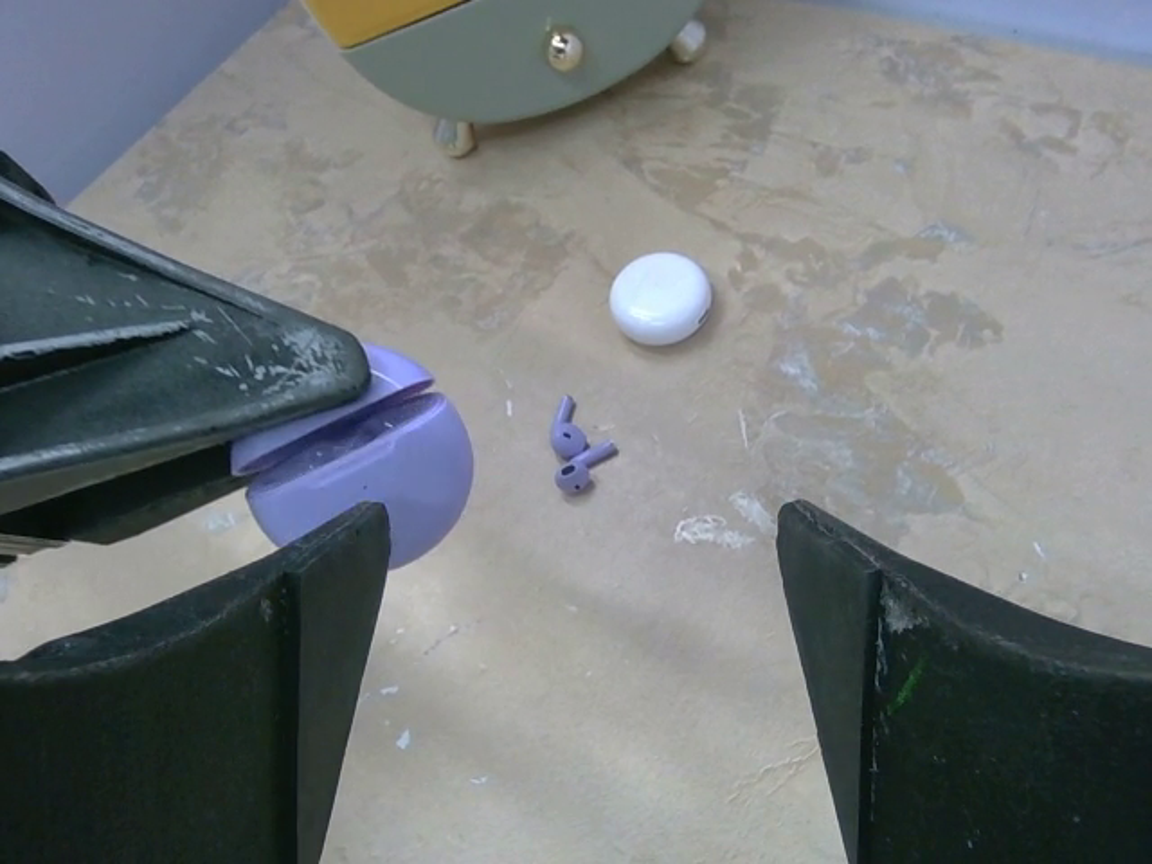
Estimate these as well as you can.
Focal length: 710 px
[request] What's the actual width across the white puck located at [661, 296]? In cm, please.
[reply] 4.8 centimeters
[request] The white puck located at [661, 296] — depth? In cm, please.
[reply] 33.6 centimeters
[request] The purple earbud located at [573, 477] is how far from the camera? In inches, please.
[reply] 12.3 inches
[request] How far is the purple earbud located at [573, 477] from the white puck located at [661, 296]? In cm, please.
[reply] 9.7 centimeters
